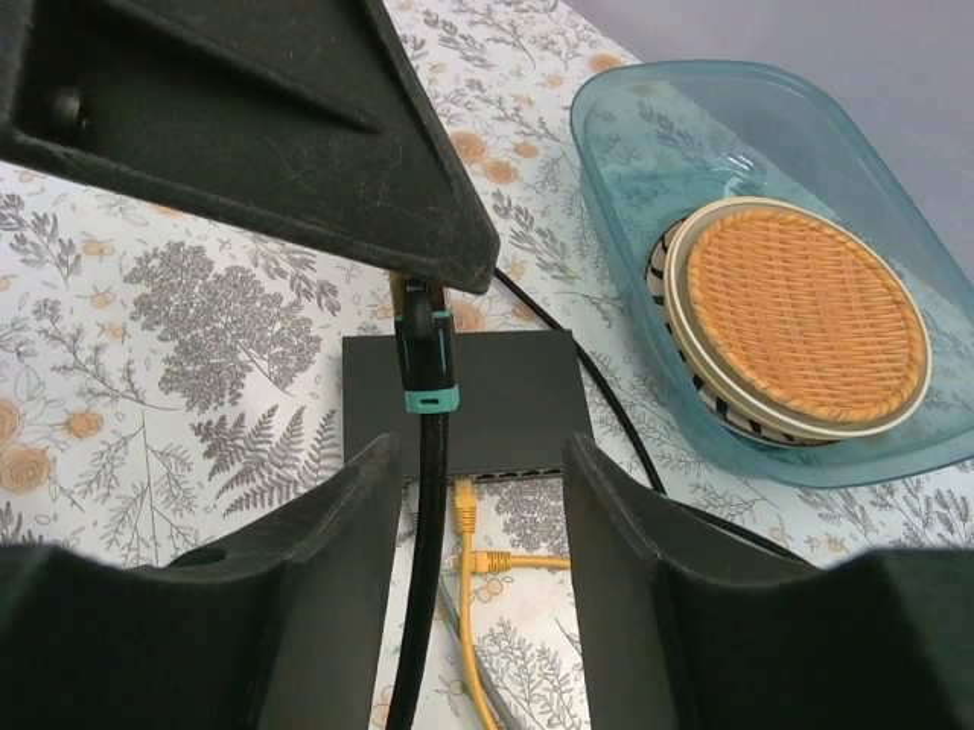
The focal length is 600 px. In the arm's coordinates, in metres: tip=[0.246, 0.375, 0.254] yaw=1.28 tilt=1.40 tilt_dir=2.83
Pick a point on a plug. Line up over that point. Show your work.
Plug: pixel (428, 358)
Spot straight below the gripper: (435, 602)
Offset right in the image ~ -0.015 m
Offset up in the image ~ 0.008 m
Image right, in the arm's axes = (cos(yaw), sin(yaw)) = (cos(1.28), sin(1.28)) = (0.287, 0.958)
Image up, in the arm's axes = (-sin(yaw), cos(yaw)) = (-0.958, 0.287)
Move = offset right * image right + offset up * image up = -0.015 * (0.287, 0.958) + 0.008 * (-0.958, 0.287) = (-0.012, -0.012) m
Goal = tip + move = (0.246, 0.375) + (-0.012, -0.012) = (0.234, 0.363) m
Length of the move = sqrt((-0.012)**2 + (-0.012)**2) = 0.017 m
Lined up before the move (within 0.02 m)? 0.017 < 0.02, so yes
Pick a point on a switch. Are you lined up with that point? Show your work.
Switch: pixel (510, 399)
Spot straight below the gripper: (435, 602)
Offset right in the image ~ 0.043 m
Offset up in the image ~ 0.122 m
Image right, in the arm's axes = (cos(yaw), sin(yaw)) = (cos(1.28), sin(1.28)) = (0.287, 0.958)
Image up, in the arm's axes = (-sin(yaw), cos(yaw)) = (-0.958, 0.287)
Move = offset right * image right + offset up * image up = 0.043 * (0.287, 0.958) + 0.122 * (-0.958, 0.287) = (-0.105, 0.076) m
Goal = tip + move = (0.246, 0.375) + (-0.105, 0.076) = (0.141, 0.451) m
Length of the move = sqrt((-0.105)**2 + 0.076**2) = 0.130 m
Lined up (within 0.02 m)? 0.130 >= 0.02, so no
